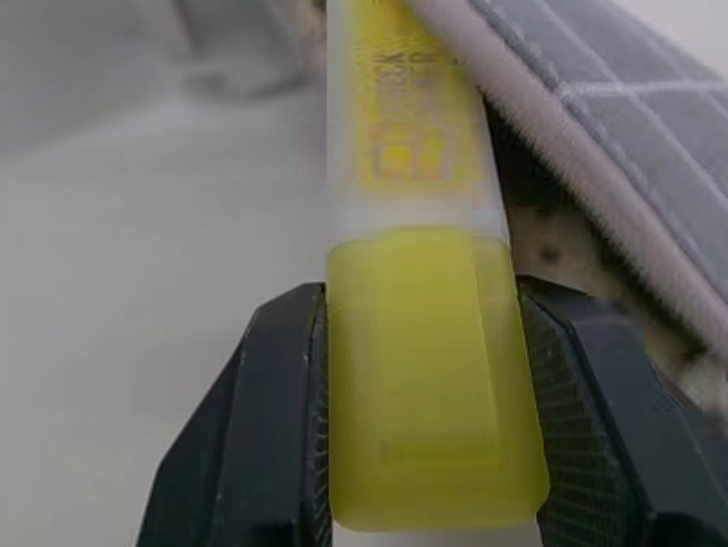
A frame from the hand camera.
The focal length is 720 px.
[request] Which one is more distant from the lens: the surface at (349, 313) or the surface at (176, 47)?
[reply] surface at (176, 47)
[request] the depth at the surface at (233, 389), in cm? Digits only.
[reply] 7.2
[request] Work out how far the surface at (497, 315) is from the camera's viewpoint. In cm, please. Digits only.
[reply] 8.7
